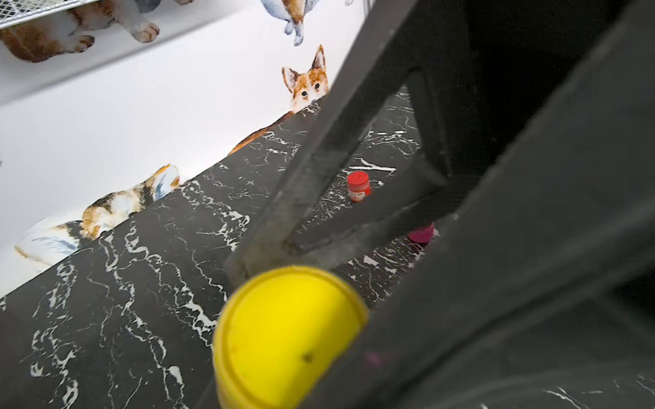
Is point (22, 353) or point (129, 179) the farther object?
point (129, 179)

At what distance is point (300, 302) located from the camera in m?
0.063

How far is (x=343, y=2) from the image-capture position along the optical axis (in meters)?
0.803

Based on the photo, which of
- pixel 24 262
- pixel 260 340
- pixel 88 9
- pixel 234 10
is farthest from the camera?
pixel 234 10

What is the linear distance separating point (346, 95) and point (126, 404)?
41.2 centimetres

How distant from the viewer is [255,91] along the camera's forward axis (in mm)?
718

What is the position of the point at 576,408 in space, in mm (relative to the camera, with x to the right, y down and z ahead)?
(199, 153, 289)

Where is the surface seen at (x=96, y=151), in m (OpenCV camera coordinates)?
(-0.419, -0.090, 0.535)

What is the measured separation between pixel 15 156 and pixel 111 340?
32.8 cm

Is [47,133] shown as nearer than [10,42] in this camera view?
No

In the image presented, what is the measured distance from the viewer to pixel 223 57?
0.638 m

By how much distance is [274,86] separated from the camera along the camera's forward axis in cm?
74.9

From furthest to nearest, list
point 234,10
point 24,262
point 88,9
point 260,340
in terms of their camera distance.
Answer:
point 234,10 > point 24,262 > point 88,9 > point 260,340

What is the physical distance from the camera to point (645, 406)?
11.23 inches

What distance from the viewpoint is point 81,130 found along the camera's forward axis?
20.06 inches

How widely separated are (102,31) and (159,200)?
290mm

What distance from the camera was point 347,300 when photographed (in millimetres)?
64

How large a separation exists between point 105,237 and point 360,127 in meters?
0.626

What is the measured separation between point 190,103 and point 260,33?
0.216 m

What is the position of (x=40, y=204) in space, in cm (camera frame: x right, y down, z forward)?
(-49.2, 0.1, 50.3)

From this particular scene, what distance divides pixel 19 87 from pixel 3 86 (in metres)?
0.018

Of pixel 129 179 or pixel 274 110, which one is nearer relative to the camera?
pixel 129 179

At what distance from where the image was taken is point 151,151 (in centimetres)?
60.1
